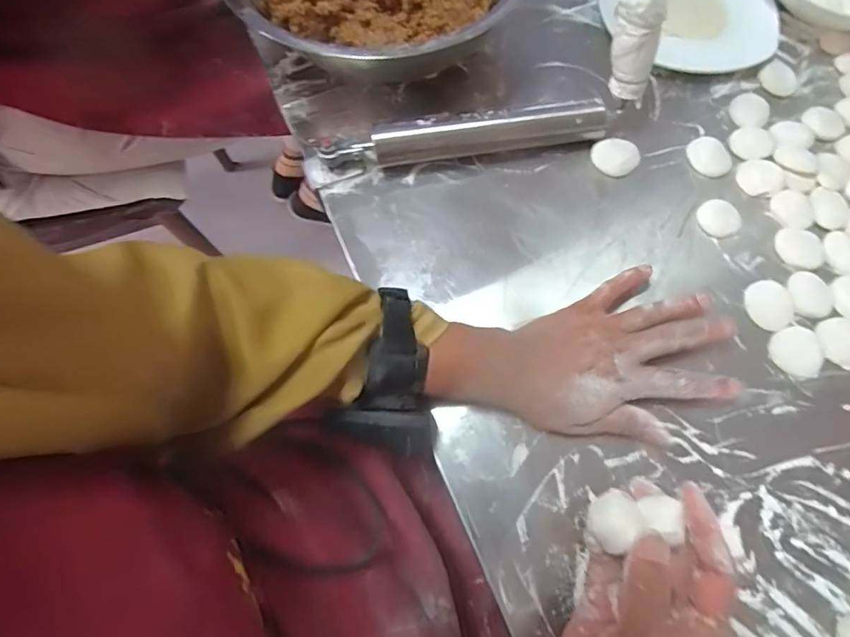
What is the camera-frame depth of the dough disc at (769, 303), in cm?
40.4
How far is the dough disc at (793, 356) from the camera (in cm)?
39.0
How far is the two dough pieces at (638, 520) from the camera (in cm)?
27.0
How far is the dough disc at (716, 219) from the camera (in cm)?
43.6
